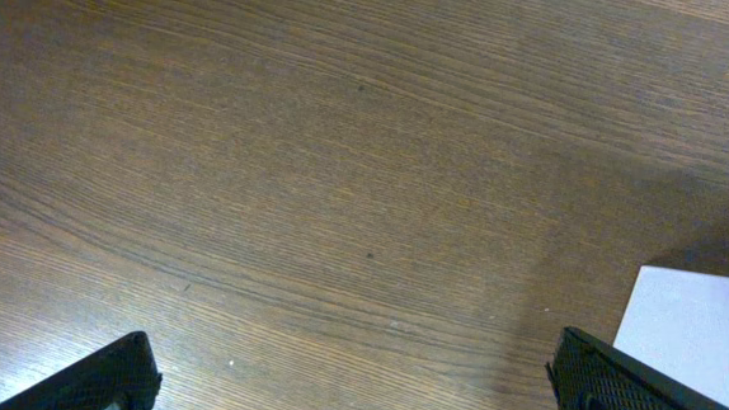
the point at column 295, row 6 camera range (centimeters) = 29.1
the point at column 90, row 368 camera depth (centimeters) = 7.3
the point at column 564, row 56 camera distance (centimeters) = 27.9
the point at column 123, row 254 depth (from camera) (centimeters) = 28.5
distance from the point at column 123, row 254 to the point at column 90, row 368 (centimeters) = 24.3
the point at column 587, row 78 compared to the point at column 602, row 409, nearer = point at column 602, row 409
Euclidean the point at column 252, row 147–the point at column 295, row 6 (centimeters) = 10.5
